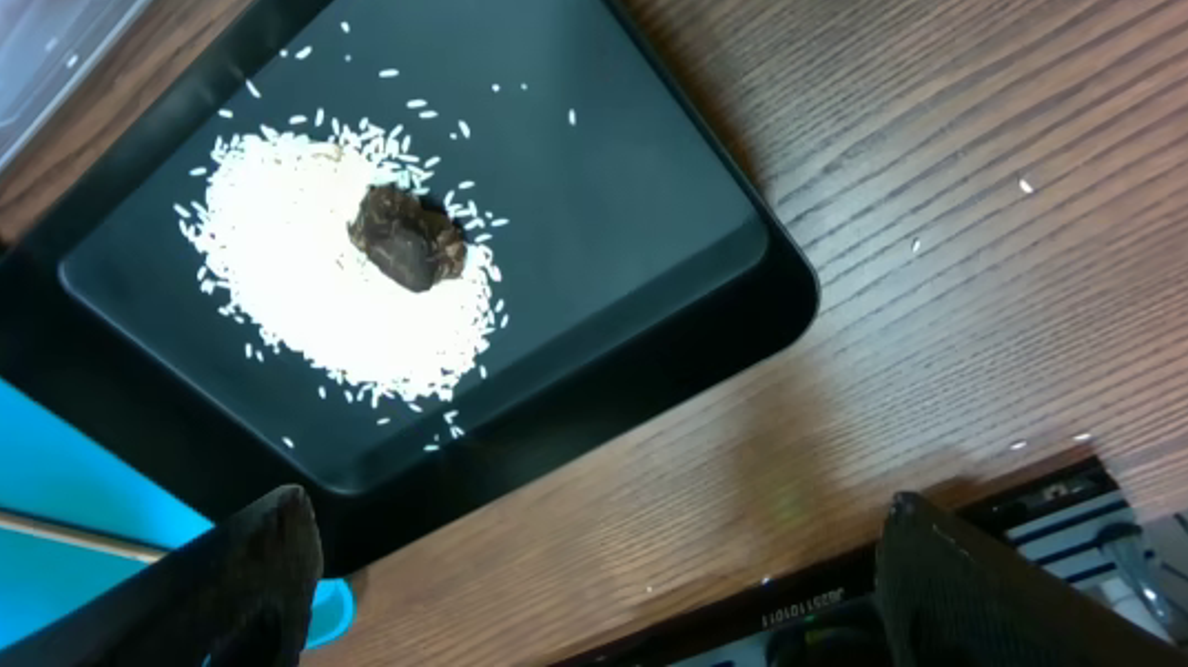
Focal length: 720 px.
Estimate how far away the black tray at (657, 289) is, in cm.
27.2
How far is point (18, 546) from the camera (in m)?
0.389
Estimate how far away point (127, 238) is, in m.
0.284
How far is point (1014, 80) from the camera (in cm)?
23.7
